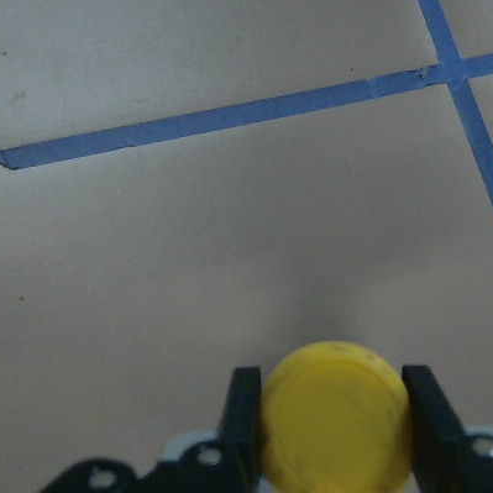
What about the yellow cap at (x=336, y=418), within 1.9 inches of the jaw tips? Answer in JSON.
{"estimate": true}
